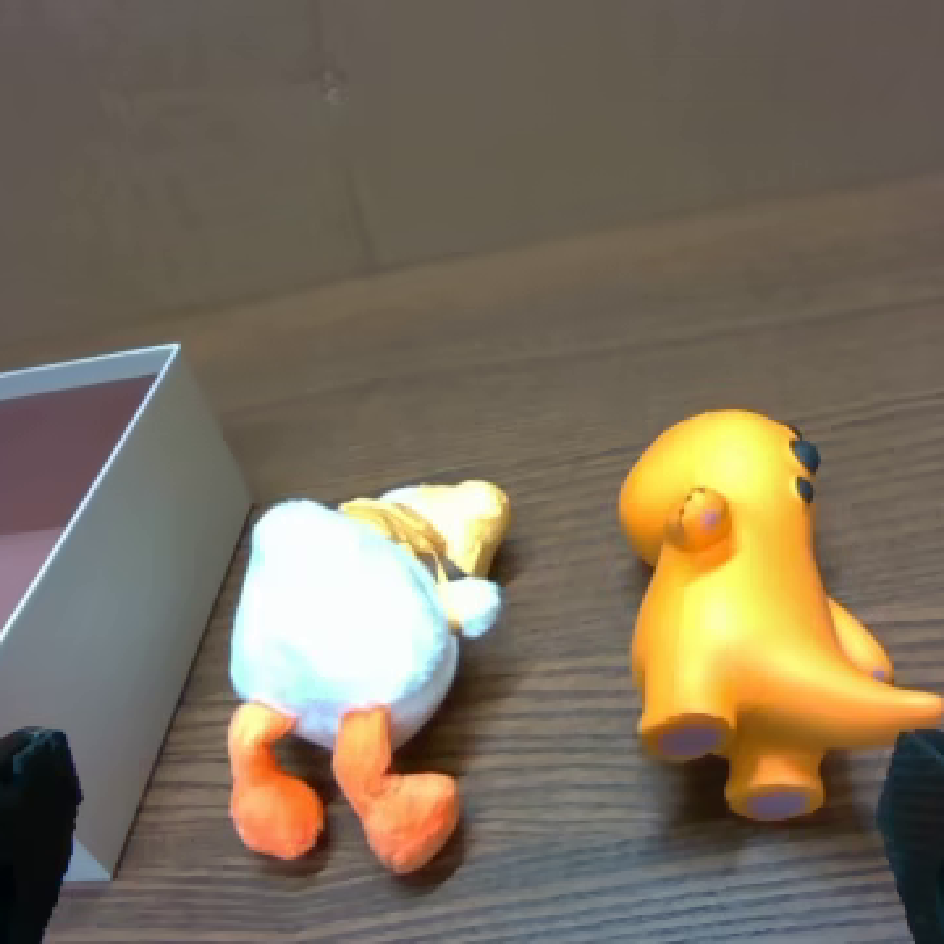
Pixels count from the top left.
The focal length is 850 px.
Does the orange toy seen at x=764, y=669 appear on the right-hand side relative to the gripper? Yes
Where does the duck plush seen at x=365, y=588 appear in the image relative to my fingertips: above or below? In the image, the duck plush seen at x=365, y=588 is above the fingertips.
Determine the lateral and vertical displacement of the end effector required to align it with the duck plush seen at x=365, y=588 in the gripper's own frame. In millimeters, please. Aligning the claw with the duck plush seen at x=365, y=588 in the gripper's own frame takes 32 millimeters to the left and 72 millimeters down.
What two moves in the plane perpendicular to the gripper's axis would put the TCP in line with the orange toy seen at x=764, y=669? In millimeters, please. Move 76 millimeters to the right and 66 millimeters down.
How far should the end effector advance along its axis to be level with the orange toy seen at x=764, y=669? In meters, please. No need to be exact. Around 0.11 meters to go.
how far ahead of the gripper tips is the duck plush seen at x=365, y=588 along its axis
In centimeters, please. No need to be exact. 15 centimeters ahead.
